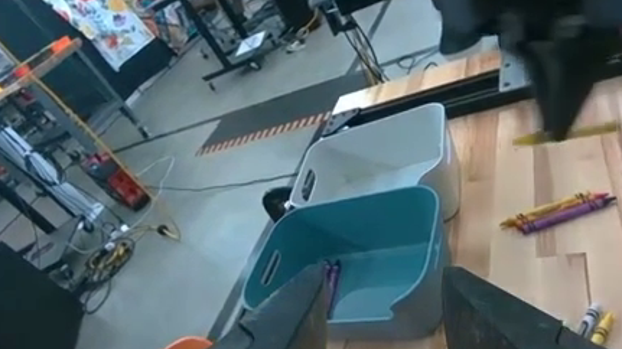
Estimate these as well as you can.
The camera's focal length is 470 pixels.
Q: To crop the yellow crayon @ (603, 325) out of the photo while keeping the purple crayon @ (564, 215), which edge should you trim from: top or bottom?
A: Bottom.
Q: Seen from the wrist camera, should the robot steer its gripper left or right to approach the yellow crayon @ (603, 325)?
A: Right.
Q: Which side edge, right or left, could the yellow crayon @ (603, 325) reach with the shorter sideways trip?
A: Right.
